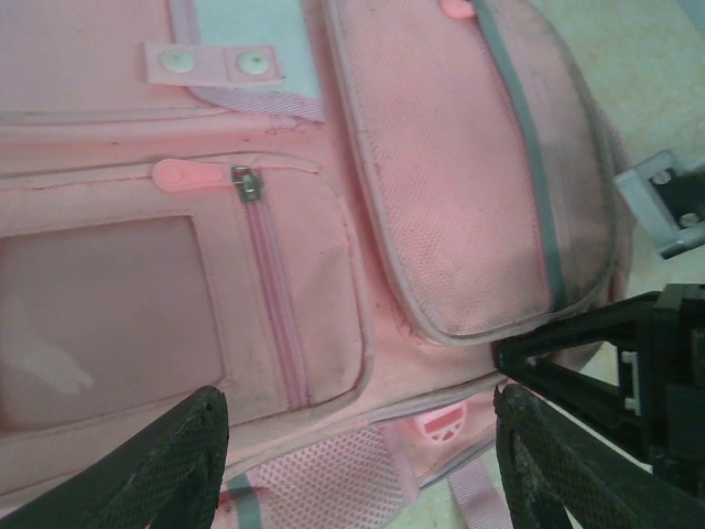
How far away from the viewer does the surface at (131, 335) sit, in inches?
6.8 in
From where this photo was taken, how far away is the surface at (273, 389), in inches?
7.2 in
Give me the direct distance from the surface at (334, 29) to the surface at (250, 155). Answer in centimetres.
9.6 cm
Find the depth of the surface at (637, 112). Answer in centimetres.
45.9 cm
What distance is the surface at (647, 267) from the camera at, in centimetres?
38.2 cm
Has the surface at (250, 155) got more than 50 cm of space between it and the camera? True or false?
false
